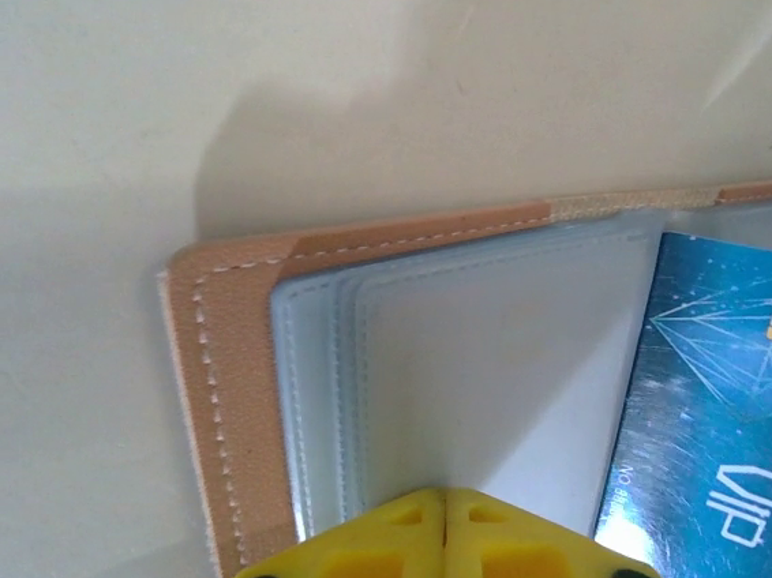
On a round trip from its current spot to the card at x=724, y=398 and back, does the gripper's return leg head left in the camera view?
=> Yes
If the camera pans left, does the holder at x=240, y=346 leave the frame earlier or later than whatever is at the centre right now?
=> Later
